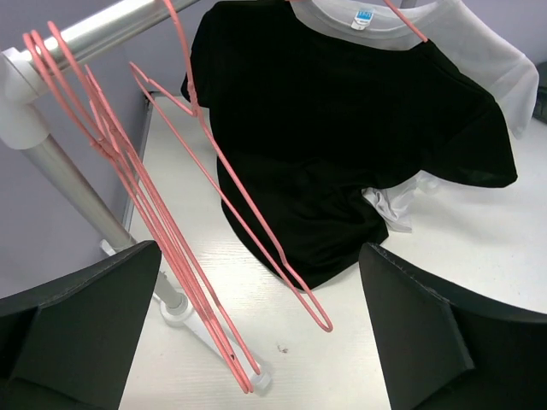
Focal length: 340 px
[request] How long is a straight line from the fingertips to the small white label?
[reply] Estimated at 17.5 inches.
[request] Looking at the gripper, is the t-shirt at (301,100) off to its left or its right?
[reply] Should be right.
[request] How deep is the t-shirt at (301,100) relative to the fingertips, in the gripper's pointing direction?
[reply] About 14.8 inches along the axis.
